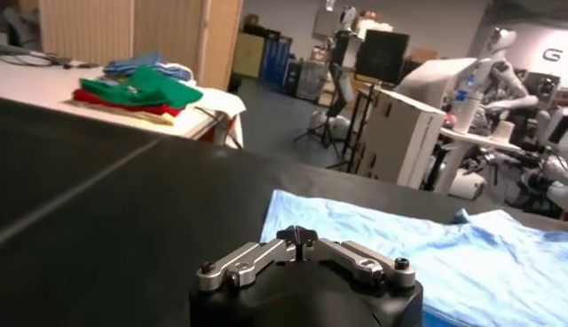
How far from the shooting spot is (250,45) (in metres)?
6.927

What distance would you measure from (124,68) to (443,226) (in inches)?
36.06

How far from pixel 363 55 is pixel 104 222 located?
2.101m

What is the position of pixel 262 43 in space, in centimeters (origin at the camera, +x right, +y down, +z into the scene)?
(-51.8, -282.7, 685.1)

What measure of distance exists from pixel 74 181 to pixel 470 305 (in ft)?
1.655

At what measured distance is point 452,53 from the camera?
6.107 m

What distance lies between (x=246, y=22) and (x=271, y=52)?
887 mm

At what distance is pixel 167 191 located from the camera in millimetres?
407

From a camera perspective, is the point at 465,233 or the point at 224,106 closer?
the point at 465,233

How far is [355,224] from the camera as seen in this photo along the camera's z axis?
420mm

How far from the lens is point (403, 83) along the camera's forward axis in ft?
9.051

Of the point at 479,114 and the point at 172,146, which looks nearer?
the point at 172,146

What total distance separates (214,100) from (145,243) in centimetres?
71.7

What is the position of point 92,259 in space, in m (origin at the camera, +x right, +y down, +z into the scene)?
(-0.182, 0.090, 0.275)

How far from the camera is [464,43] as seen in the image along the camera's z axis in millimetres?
5989

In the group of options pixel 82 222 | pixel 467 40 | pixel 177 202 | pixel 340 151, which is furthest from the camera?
pixel 467 40

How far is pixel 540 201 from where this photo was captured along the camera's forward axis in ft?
6.412

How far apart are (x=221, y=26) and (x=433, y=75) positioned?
173.9 centimetres

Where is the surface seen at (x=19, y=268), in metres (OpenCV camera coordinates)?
(-0.228, 0.090, 0.250)

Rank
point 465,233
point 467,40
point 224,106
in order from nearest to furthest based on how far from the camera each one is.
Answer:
1. point 465,233
2. point 224,106
3. point 467,40

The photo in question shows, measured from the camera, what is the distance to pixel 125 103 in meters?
0.647

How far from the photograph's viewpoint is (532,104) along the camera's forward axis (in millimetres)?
2301

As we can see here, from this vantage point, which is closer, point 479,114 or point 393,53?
point 393,53
